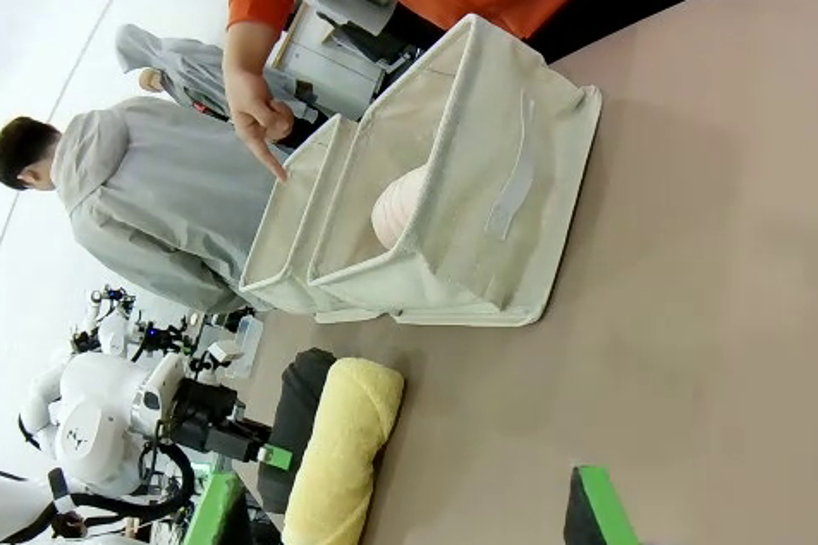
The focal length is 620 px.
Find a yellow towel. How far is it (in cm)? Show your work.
Location: (361, 394)
Opposite edges: (304, 454), (371, 474)
Apparent size = sqrt((371 - 304)^2 + (474 - 454)^2) = 70 px
Physical size: about 7.1 cm
Depth = focal length * physical size / apparent size = 620 * 7.1 / 70 = 62.9 cm
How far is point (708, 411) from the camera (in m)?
0.32
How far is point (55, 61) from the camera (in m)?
4.25
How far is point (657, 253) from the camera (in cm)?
38.7
